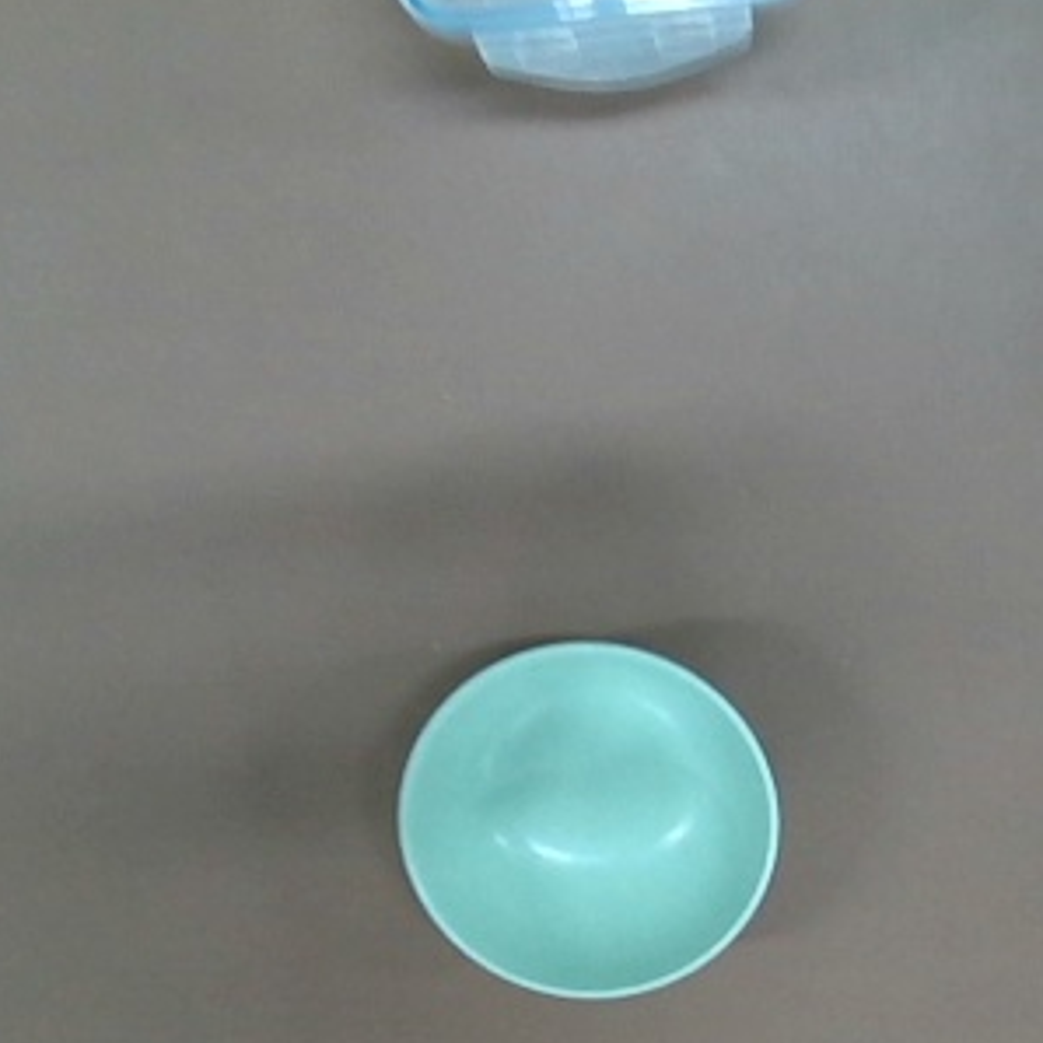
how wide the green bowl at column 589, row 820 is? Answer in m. ~0.138 m
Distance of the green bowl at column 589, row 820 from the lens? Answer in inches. ~20.6 in
